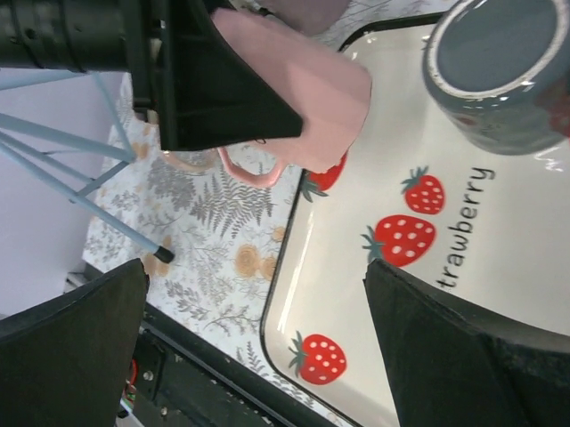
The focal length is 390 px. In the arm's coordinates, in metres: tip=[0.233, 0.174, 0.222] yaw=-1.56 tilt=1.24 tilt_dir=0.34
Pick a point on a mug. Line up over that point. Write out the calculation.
Mug: at (522, 77)
Going straight down, the gripper lands at: (447, 284)
Offset right in the image ≈ 0.080 m
Offset up in the image ≈ 0.104 m
Image right, in the arm's axes = (cos(yaw), sin(yaw)) = (cos(-1.56), sin(-1.56)) = (0.011, -1.000)
Image up, in the arm's axes = (-sin(yaw), cos(yaw)) = (1.000, 0.011)
Move = offset right · image right + offset up · image up = 0.080 · (0.011, -1.000) + 0.104 · (1.000, 0.011) = (0.105, -0.079) m
Target = tip + move = (0.233, 0.174) + (0.105, -0.079) = (0.338, 0.095) m
Length of the move = √(0.105² + (-0.079)²) = 0.131 m
Already lined up (within 0.02 m)? 0.131 ≥ 0.02, so no
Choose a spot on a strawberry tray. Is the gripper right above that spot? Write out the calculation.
Strawberry tray: at (504, 227)
Going straight down, the gripper lands at: (447, 284)
Offset right in the image ≈ 0.044 m
Offset up in the image ≈ 0.039 m
Image right, in the arm's axes = (cos(yaw), sin(yaw)) = (cos(-1.56), sin(-1.56)) = (0.011, -1.000)
Image up, in the arm's axes = (-sin(yaw), cos(yaw)) = (1.000, 0.011)
Move = offset right · image right + offset up · image up = 0.044 · (0.011, -1.000) + 0.039 · (1.000, 0.011) = (0.039, -0.044) m
Target = tip + move = (0.233, 0.174) + (0.039, -0.044) = (0.272, 0.130) m
Length of the move = √(0.039² + (-0.044)²) = 0.059 m
Lined up (within 0.02 m)? 0.059 ≥ 0.02, so no
